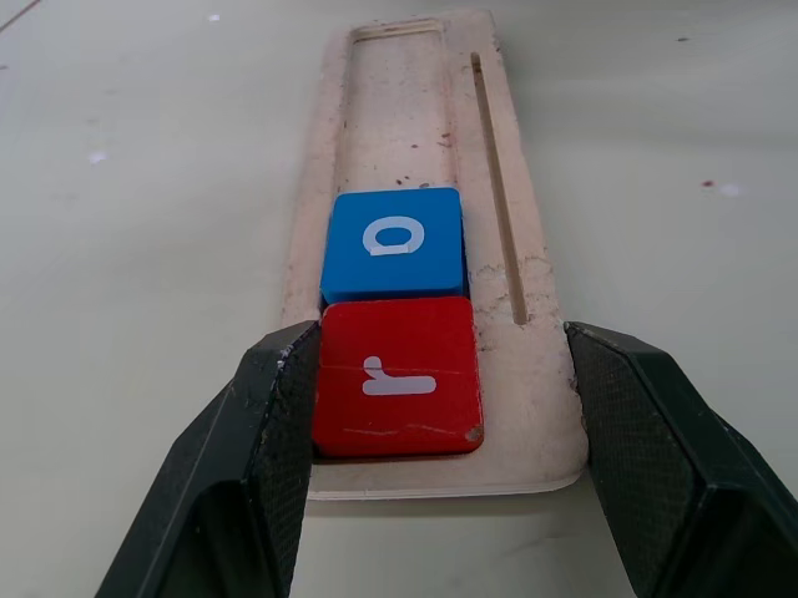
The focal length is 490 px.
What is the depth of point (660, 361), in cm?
7.5
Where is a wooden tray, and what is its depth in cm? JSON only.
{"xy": [414, 111], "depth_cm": 15.7}
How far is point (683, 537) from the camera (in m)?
0.06
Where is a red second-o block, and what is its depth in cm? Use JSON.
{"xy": [397, 374], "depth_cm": 9.7}
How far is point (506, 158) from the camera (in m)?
0.13
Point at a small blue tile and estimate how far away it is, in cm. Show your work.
Location: (394, 242)
Edges: (327, 248), (462, 241)
Size in the image = sqrt((462 - 327)^2 + (248 - 241)^2) = 135 px
True size: about 3.2 cm
Distance from the camera = focal length * true size / size in the image = 490 * 3.2 / 135 = 11.6 cm
